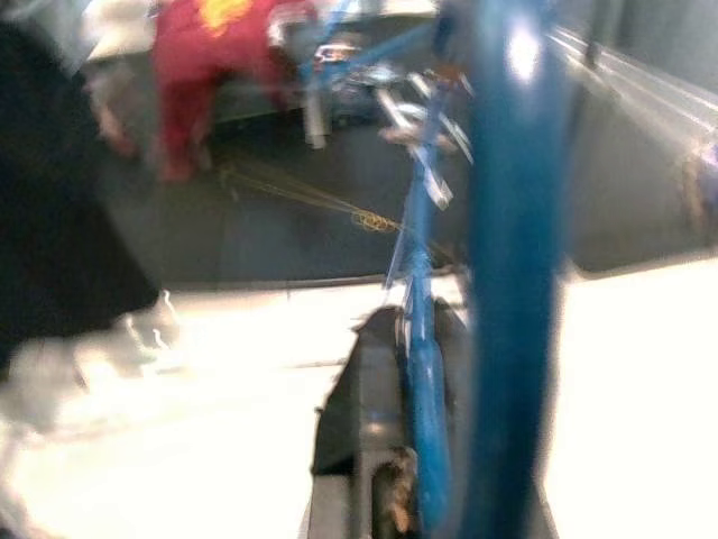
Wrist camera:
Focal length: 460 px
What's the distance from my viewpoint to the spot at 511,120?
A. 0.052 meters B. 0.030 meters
A
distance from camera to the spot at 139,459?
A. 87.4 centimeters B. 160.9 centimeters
A
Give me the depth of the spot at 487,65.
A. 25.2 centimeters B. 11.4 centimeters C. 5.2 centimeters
C
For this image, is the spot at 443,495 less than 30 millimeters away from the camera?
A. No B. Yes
A
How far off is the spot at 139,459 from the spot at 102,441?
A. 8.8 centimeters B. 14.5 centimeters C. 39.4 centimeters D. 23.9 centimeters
A
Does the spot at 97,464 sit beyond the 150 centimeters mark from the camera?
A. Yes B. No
B
